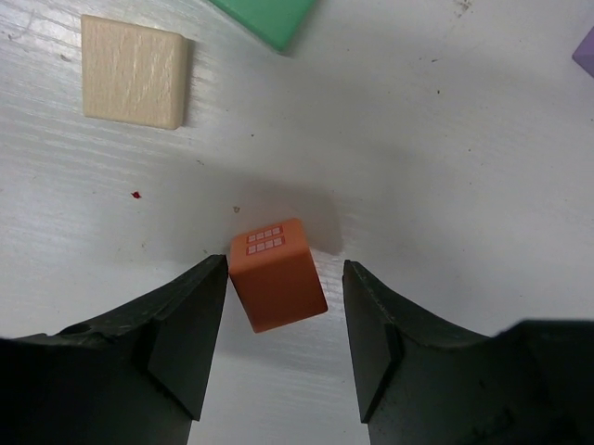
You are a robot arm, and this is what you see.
the orange block at (273, 273) physical width ... 3.0 cm
d(the orange block at (273, 273), the beige block at (133, 62)) ... 8.2 cm
the orange block at (273, 273) depth from viewpoint ... 13.0 cm
